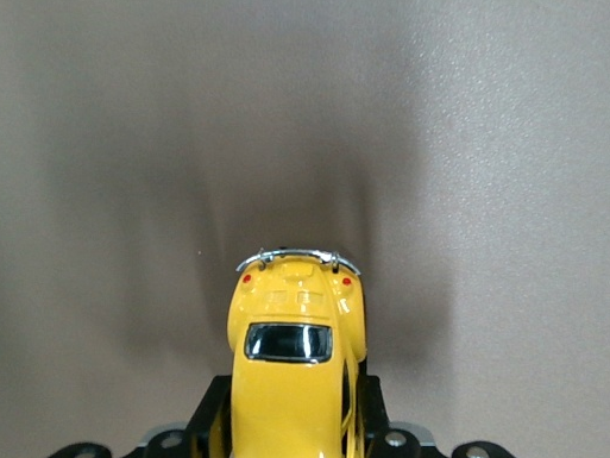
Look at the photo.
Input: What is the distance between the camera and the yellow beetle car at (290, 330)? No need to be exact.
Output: 14 cm
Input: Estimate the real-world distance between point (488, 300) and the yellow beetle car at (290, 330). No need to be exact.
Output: 7 cm
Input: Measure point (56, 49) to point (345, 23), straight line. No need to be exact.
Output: 10 cm
